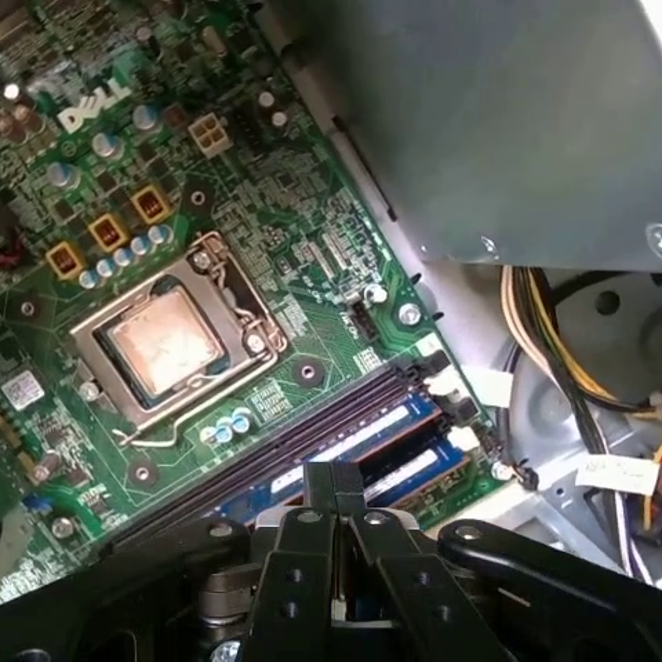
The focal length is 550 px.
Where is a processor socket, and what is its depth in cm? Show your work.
Position in the image: (191, 334)
Edge pixels: (103, 390), (254, 289)
Span in pixels = √((254 − 103)² + (390 − 289)²) = 182 px
Real span ≈ 6.6 cm
Depth = focal length × real span / span in pixels = 550 × 6.6 / 182 = 19.9 cm
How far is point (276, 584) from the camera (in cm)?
9.0
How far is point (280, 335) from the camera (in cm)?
19.9
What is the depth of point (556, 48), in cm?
7.1
